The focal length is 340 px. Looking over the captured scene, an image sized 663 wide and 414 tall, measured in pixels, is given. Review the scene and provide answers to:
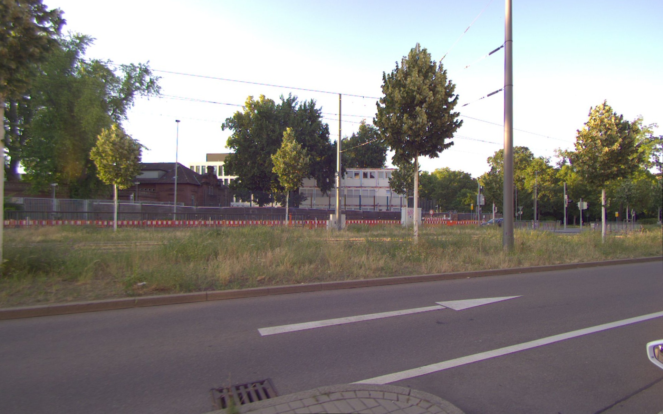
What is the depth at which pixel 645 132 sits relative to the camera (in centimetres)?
7075

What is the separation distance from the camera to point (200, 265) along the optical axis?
25.1 ft

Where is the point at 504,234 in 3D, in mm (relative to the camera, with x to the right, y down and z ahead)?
(5945, 830, 11860)

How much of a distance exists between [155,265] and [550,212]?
281 ft

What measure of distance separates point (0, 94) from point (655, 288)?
13421mm

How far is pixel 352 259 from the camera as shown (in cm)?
876

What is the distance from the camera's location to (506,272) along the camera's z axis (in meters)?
8.26

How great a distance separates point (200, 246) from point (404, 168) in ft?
66.8

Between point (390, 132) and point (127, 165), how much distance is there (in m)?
15.4

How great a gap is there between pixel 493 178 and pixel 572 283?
26.7 meters

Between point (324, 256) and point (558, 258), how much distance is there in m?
6.93

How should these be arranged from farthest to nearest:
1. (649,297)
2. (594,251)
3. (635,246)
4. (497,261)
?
(635,246) > (594,251) > (497,261) > (649,297)

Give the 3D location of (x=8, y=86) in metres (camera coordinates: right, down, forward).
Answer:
(-6.02, -2.18, 6.28)

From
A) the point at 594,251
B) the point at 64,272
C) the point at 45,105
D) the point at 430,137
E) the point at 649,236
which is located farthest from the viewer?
the point at 45,105

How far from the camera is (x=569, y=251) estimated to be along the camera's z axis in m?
11.3

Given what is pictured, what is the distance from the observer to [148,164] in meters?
62.8

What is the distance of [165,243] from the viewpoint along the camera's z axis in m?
8.59

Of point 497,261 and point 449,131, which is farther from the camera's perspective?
point 449,131

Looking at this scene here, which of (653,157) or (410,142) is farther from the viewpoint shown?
(653,157)

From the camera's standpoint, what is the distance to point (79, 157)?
39787mm

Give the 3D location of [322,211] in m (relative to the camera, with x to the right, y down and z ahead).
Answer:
(-1.47, 0.19, 41.06)

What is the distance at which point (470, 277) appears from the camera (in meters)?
7.63

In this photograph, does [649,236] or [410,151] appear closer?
[410,151]
